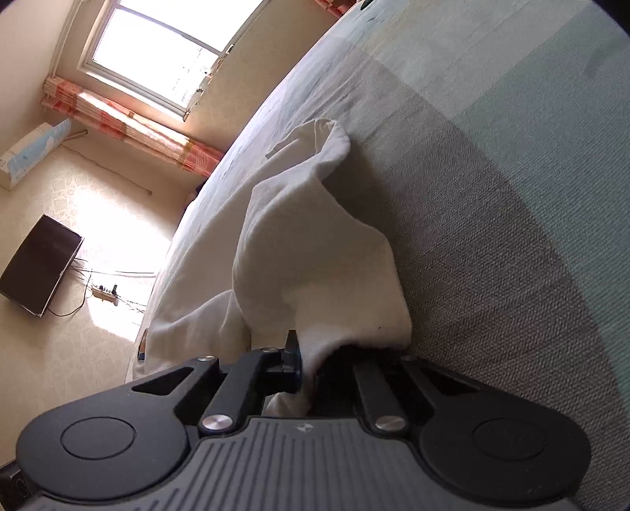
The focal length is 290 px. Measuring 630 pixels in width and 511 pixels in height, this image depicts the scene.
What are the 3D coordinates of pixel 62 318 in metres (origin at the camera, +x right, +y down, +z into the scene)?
(-1.585, 0.317, 1.409)

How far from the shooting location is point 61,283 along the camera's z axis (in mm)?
1496

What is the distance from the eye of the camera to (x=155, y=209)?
2.412 meters

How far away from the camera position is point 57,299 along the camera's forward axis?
142.8cm

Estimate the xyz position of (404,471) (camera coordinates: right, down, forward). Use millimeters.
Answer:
(18, 36, 41)

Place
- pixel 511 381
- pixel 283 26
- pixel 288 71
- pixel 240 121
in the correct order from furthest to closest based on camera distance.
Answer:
pixel 240 121 → pixel 288 71 → pixel 283 26 → pixel 511 381

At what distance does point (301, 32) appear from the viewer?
172.7cm

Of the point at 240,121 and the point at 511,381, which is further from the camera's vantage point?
the point at 240,121

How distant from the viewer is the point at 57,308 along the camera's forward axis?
1410mm

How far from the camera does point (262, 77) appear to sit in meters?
2.025

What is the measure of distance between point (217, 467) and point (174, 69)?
9.633 ft

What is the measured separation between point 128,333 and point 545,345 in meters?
2.166

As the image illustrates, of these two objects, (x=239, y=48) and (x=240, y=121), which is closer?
(x=239, y=48)

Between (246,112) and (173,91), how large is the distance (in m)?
0.784

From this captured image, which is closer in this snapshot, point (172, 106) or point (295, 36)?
point (295, 36)

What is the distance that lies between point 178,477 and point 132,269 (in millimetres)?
2353

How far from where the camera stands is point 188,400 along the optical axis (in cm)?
6.5

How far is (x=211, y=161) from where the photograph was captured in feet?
7.848

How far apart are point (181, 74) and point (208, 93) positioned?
368mm

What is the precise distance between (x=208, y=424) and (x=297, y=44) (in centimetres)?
251.3

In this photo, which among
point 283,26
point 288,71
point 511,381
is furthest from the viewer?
point 288,71

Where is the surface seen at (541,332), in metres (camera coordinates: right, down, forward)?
(0.079, 0.021, 0.073)

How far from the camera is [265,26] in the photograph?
170.1 centimetres
